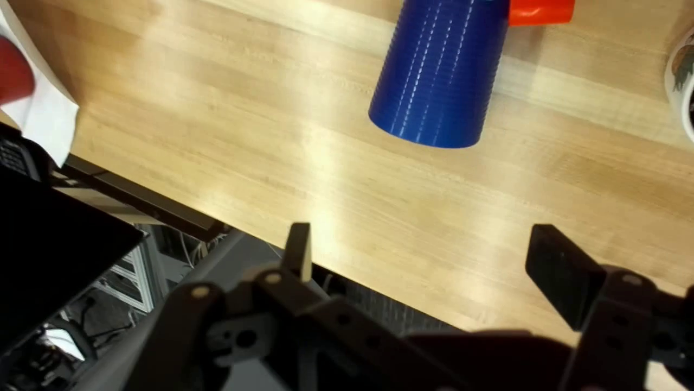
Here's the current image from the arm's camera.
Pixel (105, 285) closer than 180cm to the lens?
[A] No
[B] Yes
[A] No
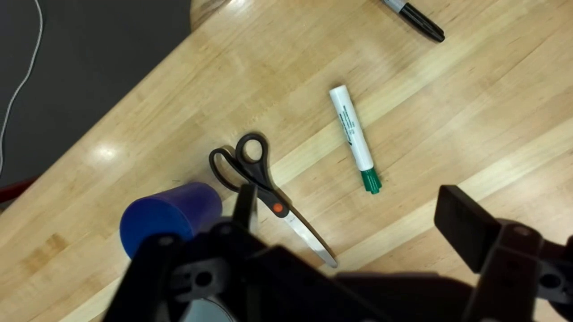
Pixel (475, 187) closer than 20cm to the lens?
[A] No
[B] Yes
[A] No
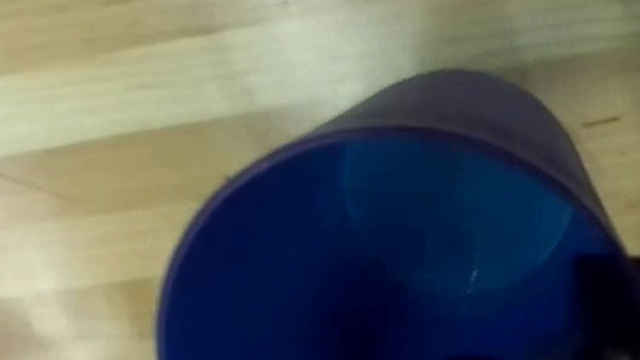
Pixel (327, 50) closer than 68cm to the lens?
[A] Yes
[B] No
[A] Yes
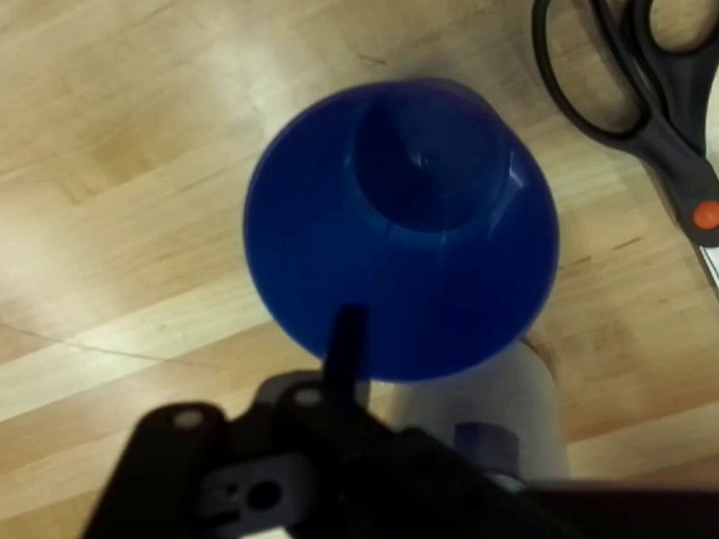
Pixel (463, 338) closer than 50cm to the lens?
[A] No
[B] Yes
[B] Yes
